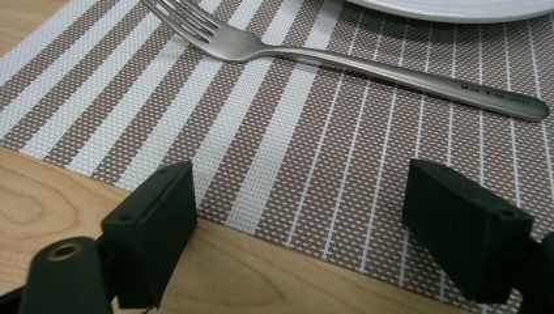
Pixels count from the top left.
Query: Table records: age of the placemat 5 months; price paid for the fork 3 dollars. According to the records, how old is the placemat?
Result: 5 months
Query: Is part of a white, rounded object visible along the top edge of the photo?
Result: Yes, part of one is.
Query: What's the camera's distance to the striped placemat near column 275, row 149?
Result: 117 mm
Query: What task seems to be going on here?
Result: Setting or clearing a table
Query: Looking at this photo, what's the depth of the fork near column 340, row 59?
Result: 134 mm
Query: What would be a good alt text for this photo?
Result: Black gripper jaws reach over a wooden table where a metal fork lies on a striped placemat.
